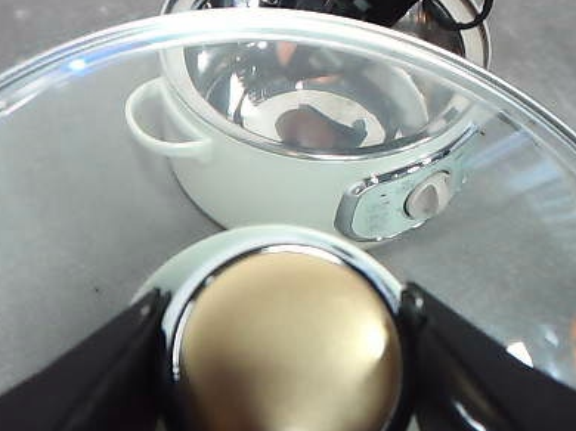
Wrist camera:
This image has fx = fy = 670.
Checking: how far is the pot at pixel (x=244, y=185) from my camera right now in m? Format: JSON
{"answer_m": 0.445}
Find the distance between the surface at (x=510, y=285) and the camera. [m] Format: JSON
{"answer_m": 0.515}
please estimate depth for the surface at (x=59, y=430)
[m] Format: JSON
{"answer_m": 0.082}
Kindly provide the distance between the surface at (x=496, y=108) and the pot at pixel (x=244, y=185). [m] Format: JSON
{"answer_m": 0.234}
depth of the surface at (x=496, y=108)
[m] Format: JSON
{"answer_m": 0.235}
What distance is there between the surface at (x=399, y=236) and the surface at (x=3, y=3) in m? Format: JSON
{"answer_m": 0.463}
